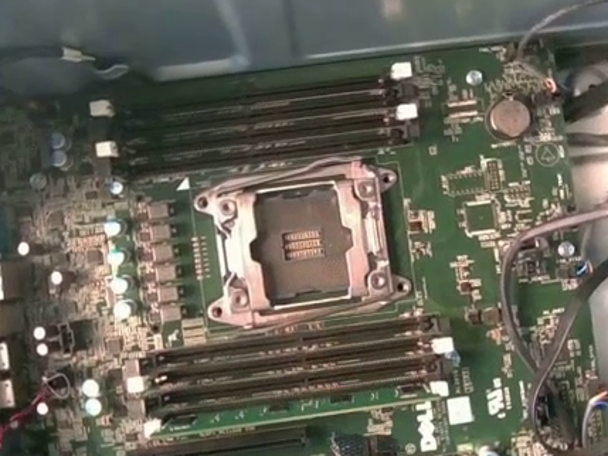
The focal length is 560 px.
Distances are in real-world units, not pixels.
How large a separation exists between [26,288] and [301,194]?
0.15 m

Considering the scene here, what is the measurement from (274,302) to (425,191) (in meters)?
0.10

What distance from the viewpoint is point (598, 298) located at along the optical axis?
30.0cm

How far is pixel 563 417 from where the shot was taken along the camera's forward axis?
27.1 cm

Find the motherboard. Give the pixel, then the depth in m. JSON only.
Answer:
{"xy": [458, 237], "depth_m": 0.286}

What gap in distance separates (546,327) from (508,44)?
0.491 feet

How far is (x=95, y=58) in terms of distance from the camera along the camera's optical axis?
0.26m

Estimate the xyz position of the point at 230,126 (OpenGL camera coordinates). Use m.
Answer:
(-0.037, 0.052, -0.291)

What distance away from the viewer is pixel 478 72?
288mm

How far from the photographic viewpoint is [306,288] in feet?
0.93

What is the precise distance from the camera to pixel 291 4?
22.8cm

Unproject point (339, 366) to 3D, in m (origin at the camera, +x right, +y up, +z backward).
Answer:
(0.018, -0.071, -0.283)

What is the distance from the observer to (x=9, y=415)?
0.28 m

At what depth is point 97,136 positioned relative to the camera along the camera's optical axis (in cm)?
28.3

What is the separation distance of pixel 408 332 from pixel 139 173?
0.16 metres
